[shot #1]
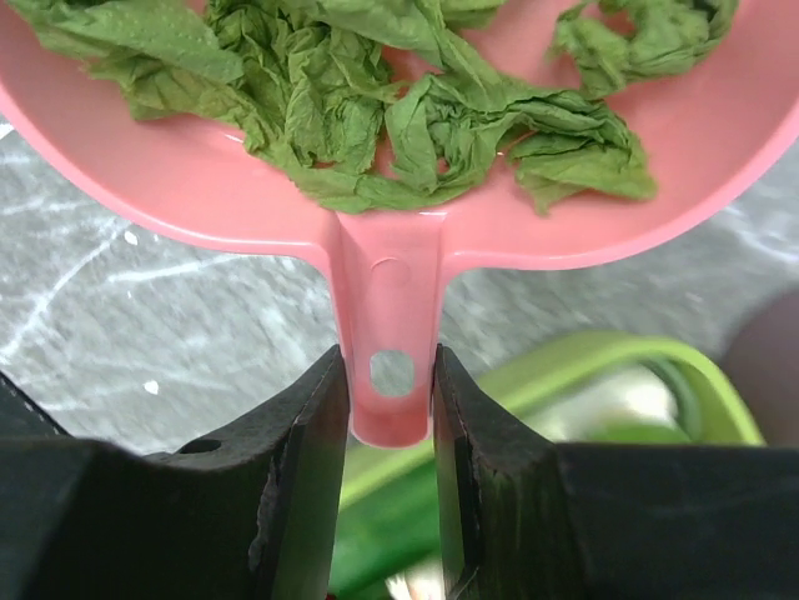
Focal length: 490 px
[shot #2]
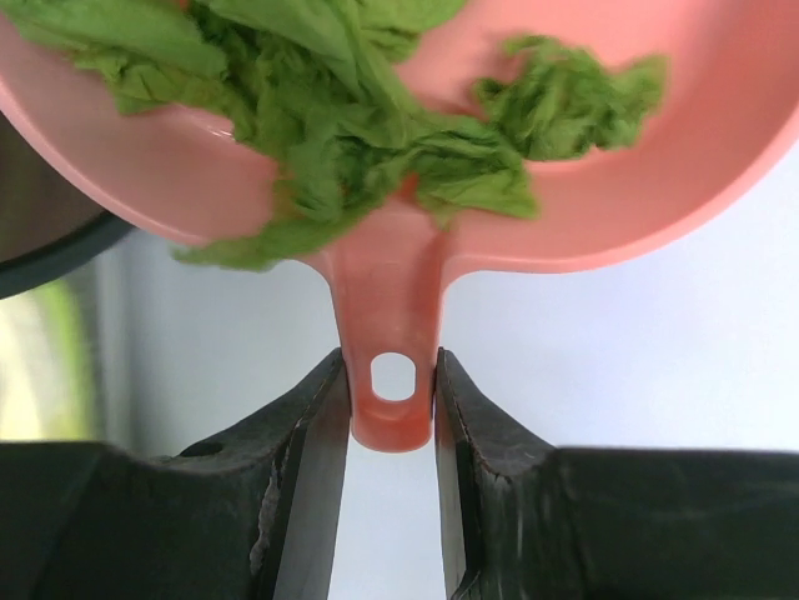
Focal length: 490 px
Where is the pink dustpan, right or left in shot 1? right
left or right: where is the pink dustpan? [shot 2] left
